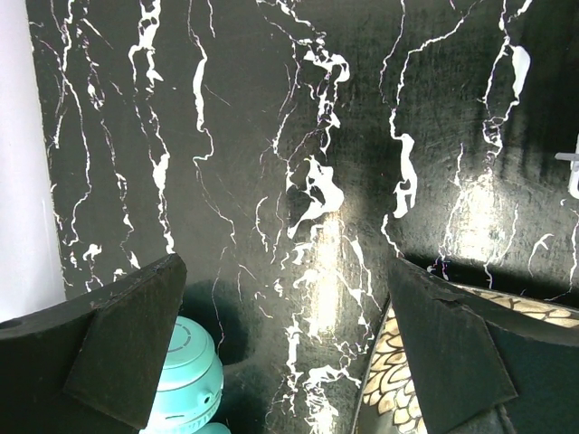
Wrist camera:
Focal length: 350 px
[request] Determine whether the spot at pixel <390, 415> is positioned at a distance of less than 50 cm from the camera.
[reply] yes
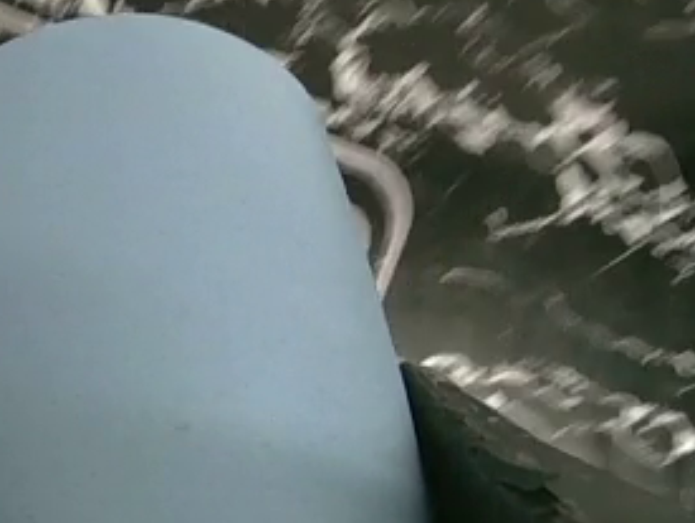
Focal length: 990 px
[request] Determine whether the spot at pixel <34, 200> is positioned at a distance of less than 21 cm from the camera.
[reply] yes
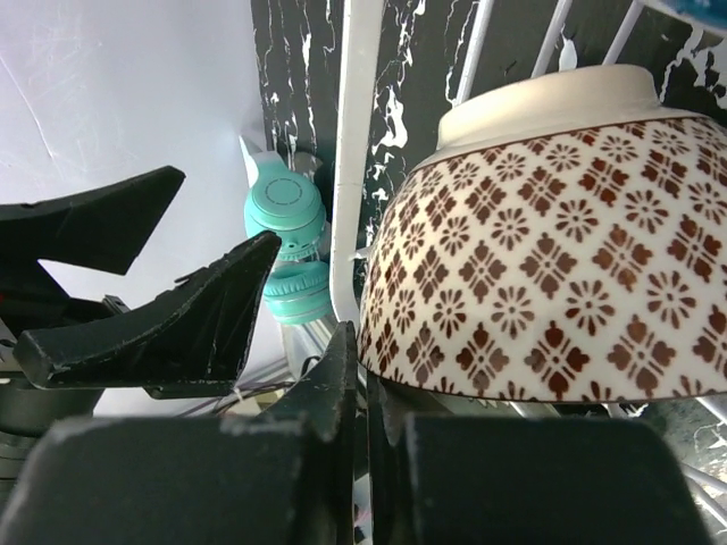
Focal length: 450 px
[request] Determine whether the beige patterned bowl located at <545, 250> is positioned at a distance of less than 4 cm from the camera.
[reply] no
